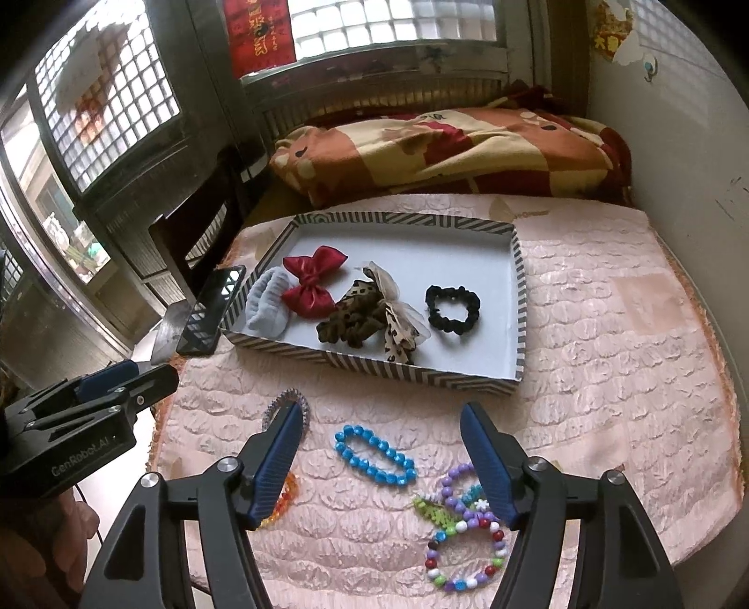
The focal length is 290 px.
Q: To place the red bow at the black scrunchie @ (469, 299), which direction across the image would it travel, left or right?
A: Right.
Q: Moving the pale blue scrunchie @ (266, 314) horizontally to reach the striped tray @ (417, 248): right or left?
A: Right.
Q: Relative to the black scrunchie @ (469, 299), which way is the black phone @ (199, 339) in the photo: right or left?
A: Left.
